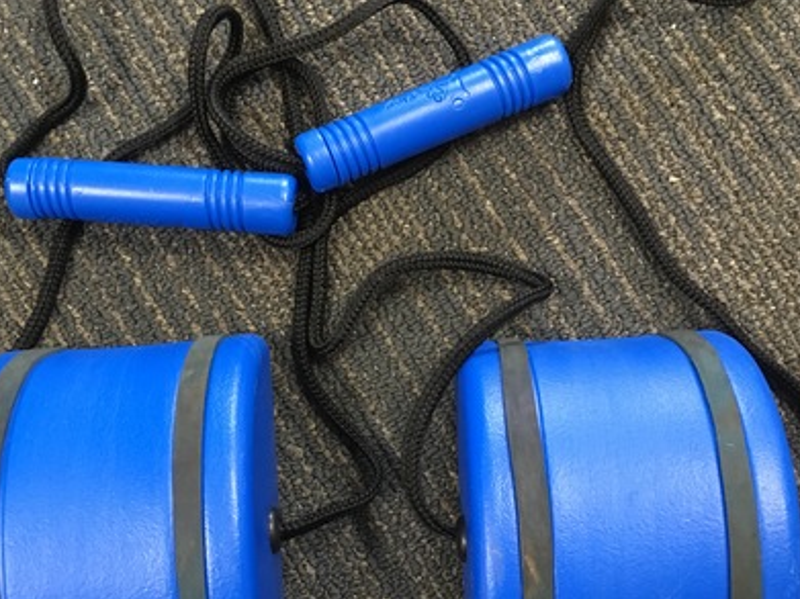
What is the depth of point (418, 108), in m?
0.407
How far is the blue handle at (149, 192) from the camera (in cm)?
41.8
